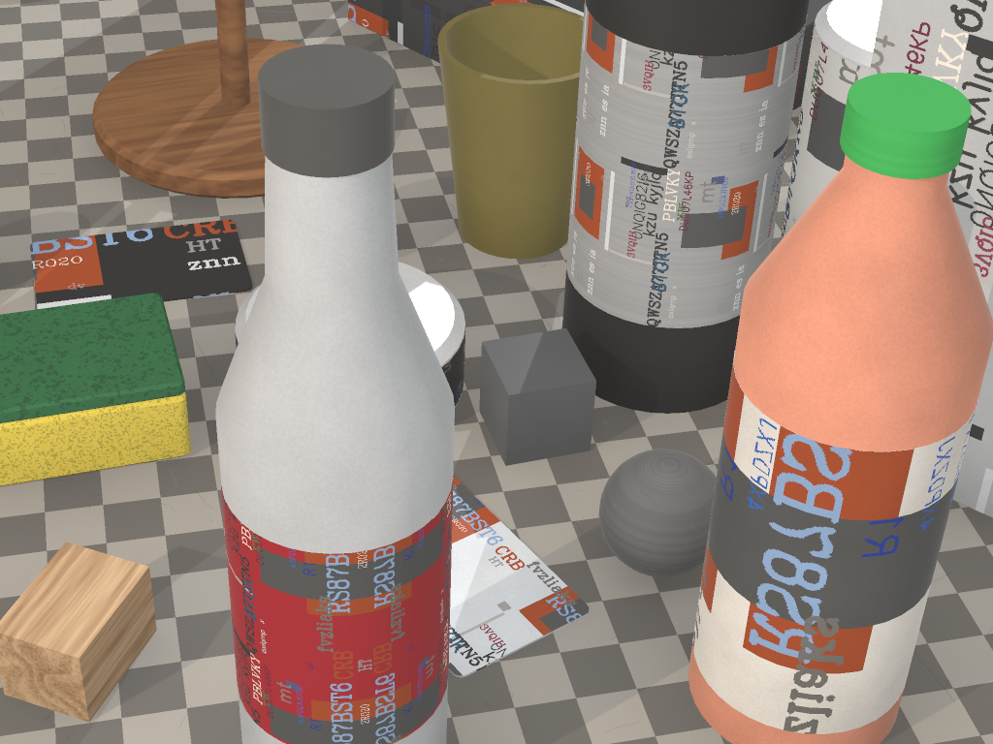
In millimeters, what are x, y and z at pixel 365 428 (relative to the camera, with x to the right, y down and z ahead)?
(-31, 13, 420)

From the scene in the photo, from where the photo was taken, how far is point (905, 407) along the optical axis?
0.451 metres

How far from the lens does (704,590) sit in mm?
531

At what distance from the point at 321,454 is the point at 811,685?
0.177m

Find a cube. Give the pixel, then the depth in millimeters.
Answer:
(536,396), 626 millimeters

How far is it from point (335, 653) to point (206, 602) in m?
0.135

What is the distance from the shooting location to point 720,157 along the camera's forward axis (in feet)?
1.973

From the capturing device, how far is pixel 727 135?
1.957 feet

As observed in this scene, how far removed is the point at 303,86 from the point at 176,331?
0.328m

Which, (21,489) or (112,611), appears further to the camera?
(21,489)

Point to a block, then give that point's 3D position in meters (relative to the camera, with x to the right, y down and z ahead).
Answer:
(76, 631), at (-0.126, 0.078, 0.531)

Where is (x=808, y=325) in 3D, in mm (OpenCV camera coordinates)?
(79, -12, 450)

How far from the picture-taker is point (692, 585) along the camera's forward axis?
0.596m

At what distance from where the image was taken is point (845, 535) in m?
0.477

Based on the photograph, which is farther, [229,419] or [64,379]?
[64,379]

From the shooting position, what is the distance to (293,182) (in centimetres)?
39.1

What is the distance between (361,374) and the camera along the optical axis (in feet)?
1.363

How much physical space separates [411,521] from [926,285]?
14.1 centimetres

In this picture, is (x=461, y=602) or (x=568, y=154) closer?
(x=461, y=602)
